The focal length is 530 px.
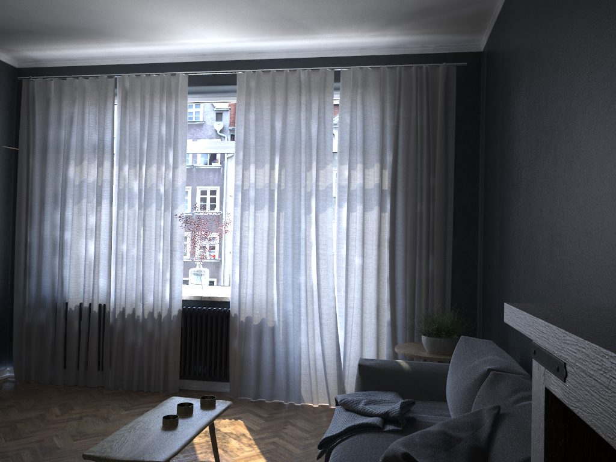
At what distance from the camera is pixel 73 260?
4.77 meters

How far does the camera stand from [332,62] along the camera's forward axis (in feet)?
15.2

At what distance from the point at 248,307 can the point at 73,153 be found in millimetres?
2145

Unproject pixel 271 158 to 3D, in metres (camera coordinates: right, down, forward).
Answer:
(-0.31, -0.68, 4.47)

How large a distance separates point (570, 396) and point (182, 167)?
4.22 meters

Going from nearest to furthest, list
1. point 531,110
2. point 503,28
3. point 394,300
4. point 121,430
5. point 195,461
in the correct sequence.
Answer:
point 121,430, point 531,110, point 195,461, point 503,28, point 394,300

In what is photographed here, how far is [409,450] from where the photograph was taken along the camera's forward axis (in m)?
1.58

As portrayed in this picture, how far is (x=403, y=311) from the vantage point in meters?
4.32

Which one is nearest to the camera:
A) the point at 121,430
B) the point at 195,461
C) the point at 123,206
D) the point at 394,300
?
the point at 121,430

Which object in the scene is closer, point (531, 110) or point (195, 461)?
point (531, 110)

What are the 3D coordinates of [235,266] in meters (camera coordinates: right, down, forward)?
(-0.62, 0.23, 4.53)

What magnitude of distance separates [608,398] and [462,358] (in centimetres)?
214

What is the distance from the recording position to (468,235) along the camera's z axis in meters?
4.41

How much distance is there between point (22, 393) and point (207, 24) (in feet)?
11.2

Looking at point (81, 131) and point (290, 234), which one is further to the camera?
point (81, 131)

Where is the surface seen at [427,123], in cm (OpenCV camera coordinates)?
(96, -93, 427)

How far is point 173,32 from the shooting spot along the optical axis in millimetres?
4310

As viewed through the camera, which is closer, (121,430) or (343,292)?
(121,430)

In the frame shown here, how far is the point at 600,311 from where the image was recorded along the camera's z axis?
0.94 m

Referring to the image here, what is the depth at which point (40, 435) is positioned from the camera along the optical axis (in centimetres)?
353

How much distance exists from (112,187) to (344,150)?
6.82ft

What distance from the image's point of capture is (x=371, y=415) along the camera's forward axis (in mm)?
2722

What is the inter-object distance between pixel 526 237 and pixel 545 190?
409mm
